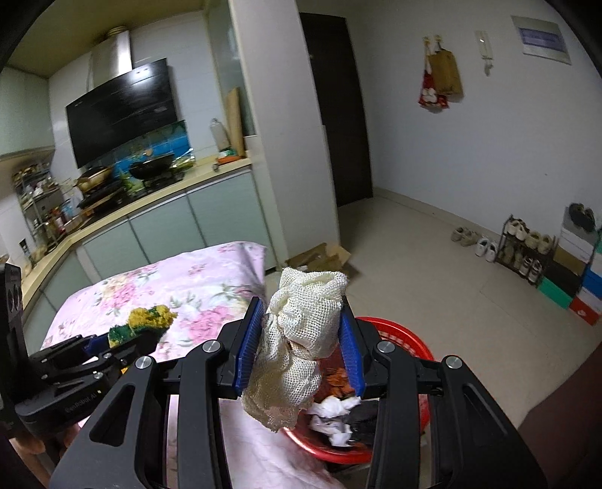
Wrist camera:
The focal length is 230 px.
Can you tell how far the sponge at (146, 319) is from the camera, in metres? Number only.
0.149
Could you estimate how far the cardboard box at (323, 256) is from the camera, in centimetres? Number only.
125.0
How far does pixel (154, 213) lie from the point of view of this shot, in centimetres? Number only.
104.8
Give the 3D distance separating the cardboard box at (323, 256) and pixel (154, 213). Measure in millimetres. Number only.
948
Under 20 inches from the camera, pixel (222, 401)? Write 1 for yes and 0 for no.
1
